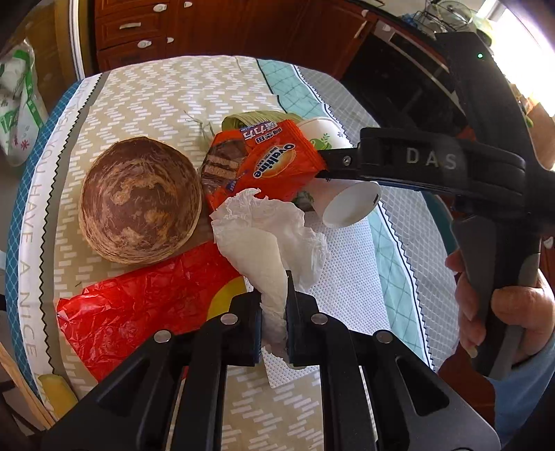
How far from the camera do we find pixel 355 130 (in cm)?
30.4

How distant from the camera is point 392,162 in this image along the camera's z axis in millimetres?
77

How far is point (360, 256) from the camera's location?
20.2 cm

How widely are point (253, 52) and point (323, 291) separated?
142.0 centimetres

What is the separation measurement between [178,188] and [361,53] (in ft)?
3.392

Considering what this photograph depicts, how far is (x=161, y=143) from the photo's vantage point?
0.153 m

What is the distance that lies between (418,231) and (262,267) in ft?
0.870

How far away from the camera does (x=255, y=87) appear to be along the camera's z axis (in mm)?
280

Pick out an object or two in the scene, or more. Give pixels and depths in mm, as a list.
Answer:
- red plastic bag [149, 298]: 120 mm
- brown marbled bowl [138, 197]: 158 mm
- orange Ovaltine wrapper [273, 162]: 140 mm
- crumpled white tissue [263, 236]: 107 mm

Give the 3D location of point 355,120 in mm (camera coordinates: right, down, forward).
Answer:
(146, -184, 320)

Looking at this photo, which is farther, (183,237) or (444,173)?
(183,237)

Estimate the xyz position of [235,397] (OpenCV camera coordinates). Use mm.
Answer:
(-27, 129, 120)

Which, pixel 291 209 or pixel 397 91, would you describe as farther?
pixel 397 91

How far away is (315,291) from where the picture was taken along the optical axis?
17.4cm

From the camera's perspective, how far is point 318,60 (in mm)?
923

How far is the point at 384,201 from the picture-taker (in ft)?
0.831

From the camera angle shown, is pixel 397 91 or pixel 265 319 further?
pixel 397 91
